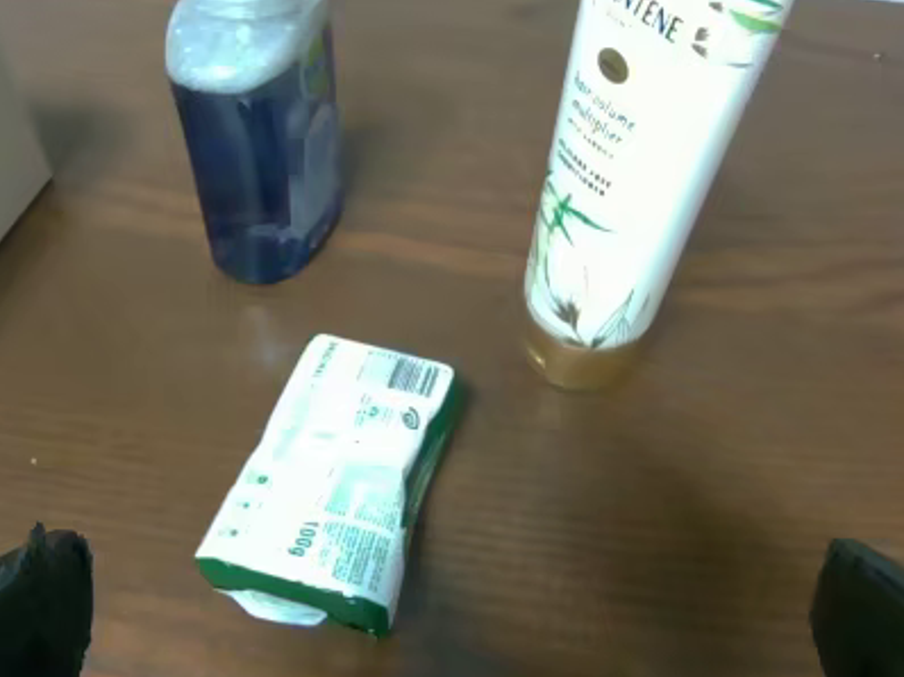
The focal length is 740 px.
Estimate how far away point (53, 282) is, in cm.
29.8
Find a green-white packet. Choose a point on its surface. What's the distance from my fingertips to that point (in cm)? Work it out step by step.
Where the fingertips would meet: pixel (446, 597), depth: about 9.5 cm
Green-white packet: pixel (305, 544), depth: about 19.7 cm
Ahead = object depth - fingertip depth = 19.7 - 9.5 = 10.2 cm
Right of the fingertips: about -3.8 cm
Down from the fingertips: about 2.3 cm
Distance = sqrt(ahead^2 + right^2 + down^2) = sqrt(10.2^2 + (-3.8)^2 + 2.3^2) = 11.1 cm
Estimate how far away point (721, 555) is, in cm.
23.5
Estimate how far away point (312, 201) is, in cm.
29.2
